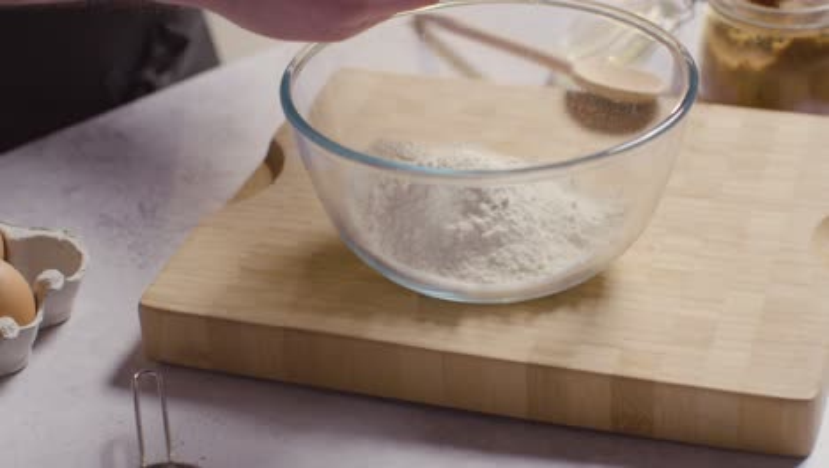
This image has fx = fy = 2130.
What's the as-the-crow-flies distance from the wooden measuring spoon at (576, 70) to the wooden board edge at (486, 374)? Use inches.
11 inches
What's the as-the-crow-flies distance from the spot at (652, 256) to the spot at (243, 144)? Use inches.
13 inches
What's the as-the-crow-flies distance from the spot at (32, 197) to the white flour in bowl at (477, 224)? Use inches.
13 inches
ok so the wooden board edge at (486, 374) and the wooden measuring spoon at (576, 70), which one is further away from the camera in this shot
The wooden measuring spoon
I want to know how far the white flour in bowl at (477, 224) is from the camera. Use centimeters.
115 centimeters
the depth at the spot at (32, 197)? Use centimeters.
134 centimeters
